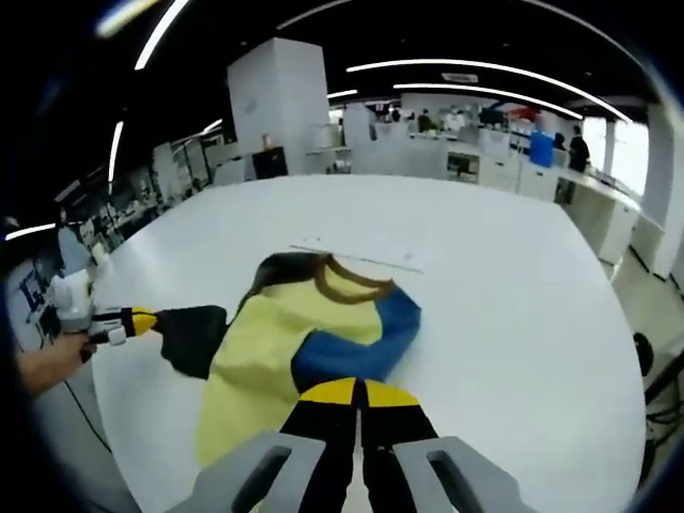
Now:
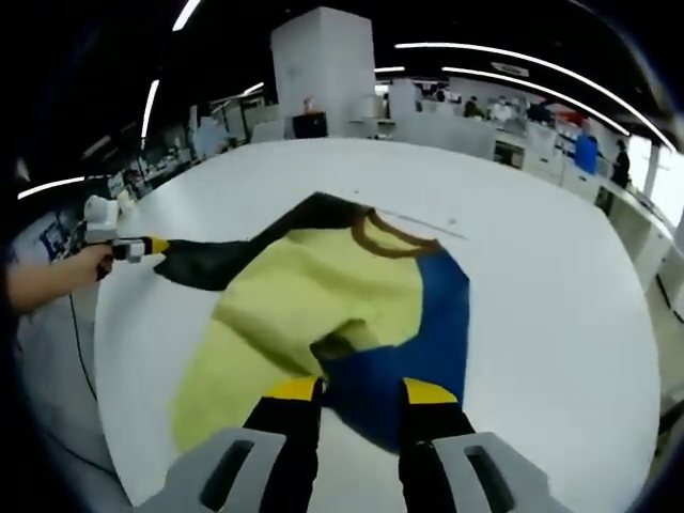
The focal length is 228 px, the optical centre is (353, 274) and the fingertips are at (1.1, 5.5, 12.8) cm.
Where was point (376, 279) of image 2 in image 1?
[341, 323]
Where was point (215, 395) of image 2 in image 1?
[228, 440]
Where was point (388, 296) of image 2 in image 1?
[352, 337]
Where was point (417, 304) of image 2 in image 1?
[377, 340]
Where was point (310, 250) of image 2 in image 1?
[281, 303]
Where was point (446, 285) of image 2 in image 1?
[403, 321]
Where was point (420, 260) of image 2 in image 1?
[378, 302]
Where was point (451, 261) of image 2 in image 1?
[405, 298]
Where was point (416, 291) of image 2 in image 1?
[376, 330]
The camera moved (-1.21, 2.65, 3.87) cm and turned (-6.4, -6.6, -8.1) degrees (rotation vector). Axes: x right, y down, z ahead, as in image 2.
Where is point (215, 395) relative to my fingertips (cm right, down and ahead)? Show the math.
Same point in image 1: (228, 440)
Lens distortion: too large to triangulate
Depth by eye: about 14.9 cm
Right of the camera: about -11.9 cm
Down from the camera: about 10.5 cm
From the fingertips = (right, down, depth) - fingertips = (-11.9, 10.5, 14.9) - (1.1, 5.5, 12.8) = (-13.0, 5.0, 2.1) cm
Would closing now pinch that exact spot? no
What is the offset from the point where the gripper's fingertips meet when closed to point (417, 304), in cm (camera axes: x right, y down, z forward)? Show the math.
Same point in image 1: (377, 340)
Lens distortion: too large to triangulate
Depth by eye: about 21.0 cm
Right of the camera = (x - centre x) * depth / focal length = (417 - 353) * 21.0 / 228 = 5.9 cm
Down from the camera = (y - centre y) * depth / focal length = (304 - 274) * 21.0 / 228 = 2.8 cm
From the fingertips = (right, down, depth) - fingertips = (5.9, 2.8, 21.0) - (1.1, 5.5, 12.8) = (4.8, -2.7, 8.2) cm
Would closing now pinch that exact spot? no
